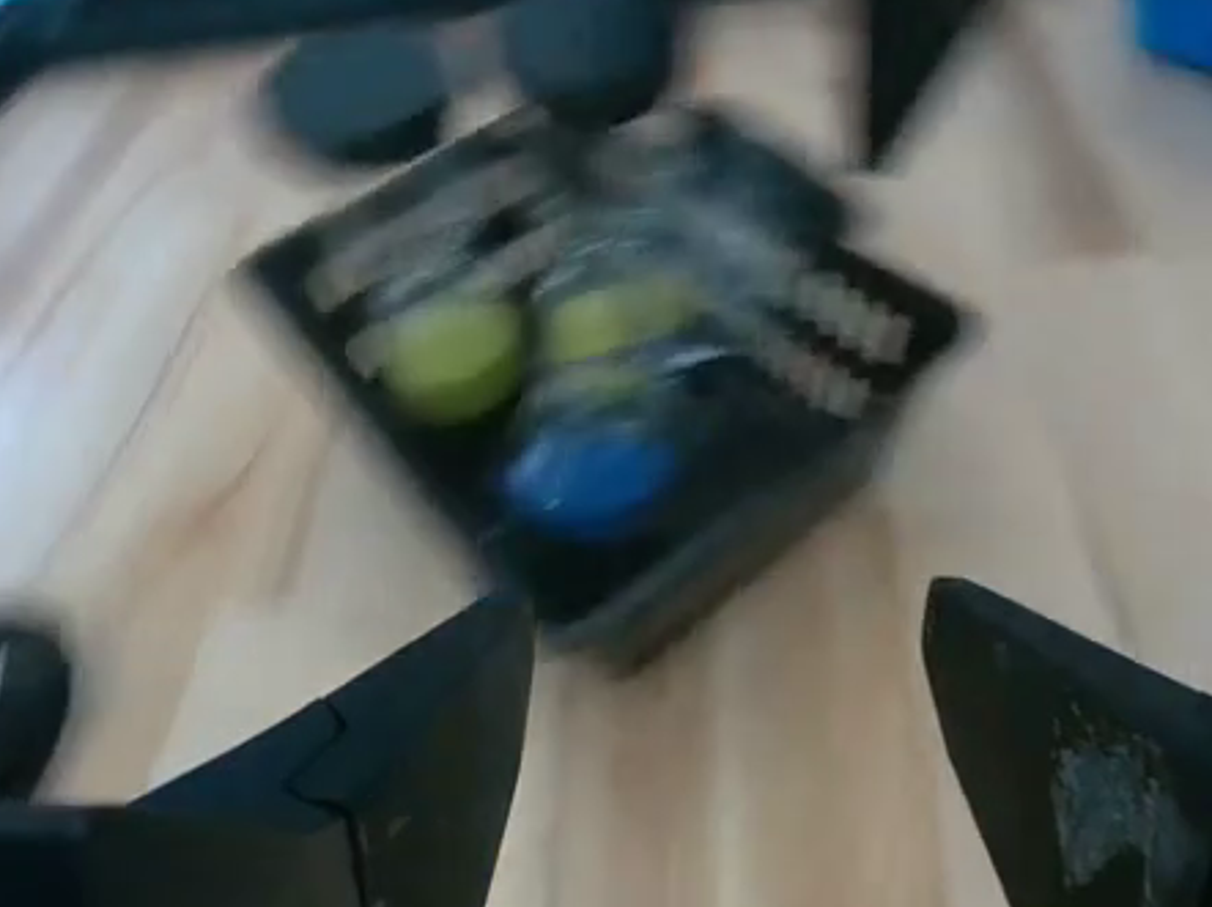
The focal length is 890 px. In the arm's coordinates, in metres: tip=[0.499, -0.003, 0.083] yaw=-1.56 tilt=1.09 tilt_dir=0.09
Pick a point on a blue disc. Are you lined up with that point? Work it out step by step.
Blue disc: at (588, 478)
Where the gripper would land if lowered straight down: (778, 859)
Error right in the image ≈ -0.033 m
Error up in the image ≈ 0.068 m
Image right, in the arm's axes = (cos(yaw), sin(yaw)) = (cos(-1.56), sin(-1.56)) = (0.011, -1.000)
Image up, in the arm's axes = (-sin(yaw), cos(yaw)) = (1.000, 0.011)
Move = error right * image right + error up * image up = -0.033 * (0.011, -1.000) + 0.068 * (1.000, 0.011) = (0.068, 0.034) m
Target = tip + move = (0.499, -0.003) + (0.068, 0.034) = (0.567, 0.031) m
Distance to move = sqrt(0.068^2 + 0.034^2) = 0.076 m
Lined up (within 0.02 m)? 0.076 >= 0.02, so no
